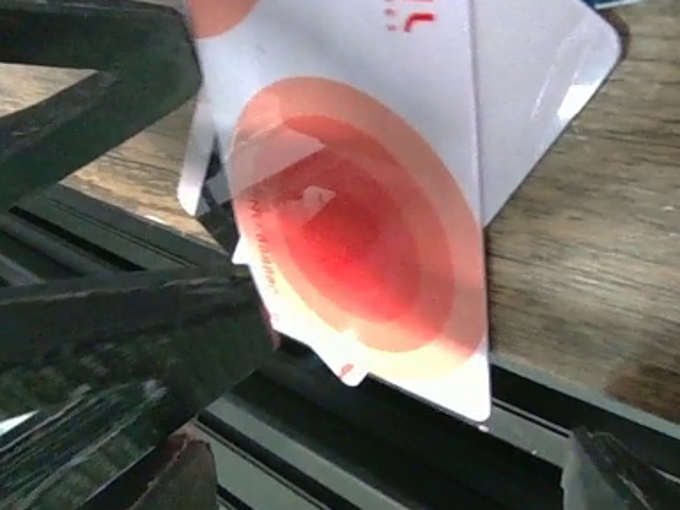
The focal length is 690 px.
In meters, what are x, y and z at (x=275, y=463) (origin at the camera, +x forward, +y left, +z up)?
(0.172, 0.015, -0.051)

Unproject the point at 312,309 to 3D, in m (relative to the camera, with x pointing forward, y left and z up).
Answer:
(0.129, 0.005, -0.010)

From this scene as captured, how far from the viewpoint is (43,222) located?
22.3 cm

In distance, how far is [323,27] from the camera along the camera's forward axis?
9.5 cm

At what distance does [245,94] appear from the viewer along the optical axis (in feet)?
0.372

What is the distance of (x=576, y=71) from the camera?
73 mm

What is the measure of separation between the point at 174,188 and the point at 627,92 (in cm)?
10.0

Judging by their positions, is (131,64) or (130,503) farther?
(131,64)

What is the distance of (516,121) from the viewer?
81mm

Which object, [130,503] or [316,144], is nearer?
[130,503]

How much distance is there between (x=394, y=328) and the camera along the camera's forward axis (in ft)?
0.375

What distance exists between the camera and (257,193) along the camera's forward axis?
12.4 cm

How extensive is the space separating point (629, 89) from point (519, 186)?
0.064ft

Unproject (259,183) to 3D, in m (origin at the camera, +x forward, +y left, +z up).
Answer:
(0.122, 0.014, 0.013)

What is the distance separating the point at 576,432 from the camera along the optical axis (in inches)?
3.71

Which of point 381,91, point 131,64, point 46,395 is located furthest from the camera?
point 131,64

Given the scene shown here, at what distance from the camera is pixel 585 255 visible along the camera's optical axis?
8.4 centimetres

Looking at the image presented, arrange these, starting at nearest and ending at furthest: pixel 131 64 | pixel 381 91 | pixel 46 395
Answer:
1. pixel 46 395
2. pixel 381 91
3. pixel 131 64

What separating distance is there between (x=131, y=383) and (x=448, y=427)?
6.8 centimetres

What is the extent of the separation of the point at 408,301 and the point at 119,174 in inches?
3.31

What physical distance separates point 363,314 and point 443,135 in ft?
0.131
